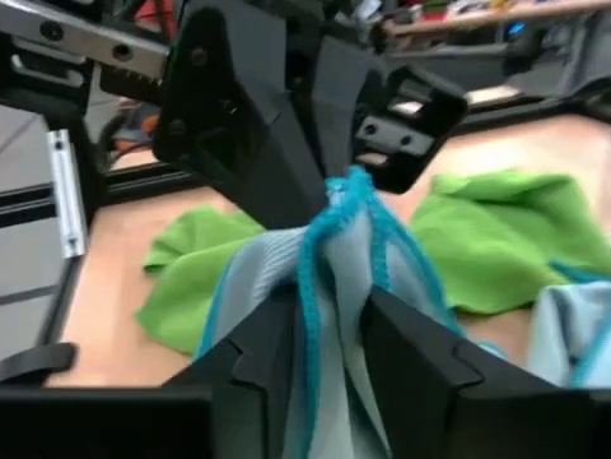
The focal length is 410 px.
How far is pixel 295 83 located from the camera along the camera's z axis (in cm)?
14.4

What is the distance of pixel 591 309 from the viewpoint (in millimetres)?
265

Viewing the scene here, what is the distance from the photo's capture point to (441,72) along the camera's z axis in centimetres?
201.4

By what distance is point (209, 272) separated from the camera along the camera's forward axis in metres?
0.31

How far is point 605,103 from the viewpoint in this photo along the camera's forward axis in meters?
0.66

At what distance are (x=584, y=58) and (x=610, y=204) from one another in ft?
10.00

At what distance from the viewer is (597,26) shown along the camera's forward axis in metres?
2.71

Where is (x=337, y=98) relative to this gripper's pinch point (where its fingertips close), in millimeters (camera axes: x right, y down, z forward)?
(6, -64, 33)

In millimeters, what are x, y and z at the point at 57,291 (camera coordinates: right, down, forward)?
(-240, 60, 383)

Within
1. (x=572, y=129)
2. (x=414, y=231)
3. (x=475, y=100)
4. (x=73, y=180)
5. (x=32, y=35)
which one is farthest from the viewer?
(x=475, y=100)

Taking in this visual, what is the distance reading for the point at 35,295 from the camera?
1.308 ft

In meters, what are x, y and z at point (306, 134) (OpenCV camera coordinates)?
(0.000, -0.029, 0.127)

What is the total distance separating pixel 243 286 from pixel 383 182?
5.10 inches

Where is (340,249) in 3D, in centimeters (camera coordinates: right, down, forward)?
(0.8, 0.4, 9.4)

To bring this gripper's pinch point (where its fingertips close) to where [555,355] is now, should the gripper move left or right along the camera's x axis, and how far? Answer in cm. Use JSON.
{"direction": "right", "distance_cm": 14.0}

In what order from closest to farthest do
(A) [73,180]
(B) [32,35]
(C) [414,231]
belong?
(B) [32,35], (C) [414,231], (A) [73,180]

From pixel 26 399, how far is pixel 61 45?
0.13m

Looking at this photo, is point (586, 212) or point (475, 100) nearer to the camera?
point (586, 212)

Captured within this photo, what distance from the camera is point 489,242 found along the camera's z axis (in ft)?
1.09

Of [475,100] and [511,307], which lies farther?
[475,100]

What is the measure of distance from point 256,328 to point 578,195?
36.7cm

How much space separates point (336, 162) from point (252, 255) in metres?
0.04

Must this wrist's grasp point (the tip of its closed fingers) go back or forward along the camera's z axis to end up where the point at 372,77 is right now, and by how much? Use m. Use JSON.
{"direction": "forward", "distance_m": 0.050}

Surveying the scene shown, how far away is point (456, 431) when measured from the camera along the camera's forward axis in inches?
2.30

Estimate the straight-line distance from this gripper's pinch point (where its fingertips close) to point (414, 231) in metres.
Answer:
0.28

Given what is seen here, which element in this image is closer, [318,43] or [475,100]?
[318,43]

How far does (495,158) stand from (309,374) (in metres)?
0.54
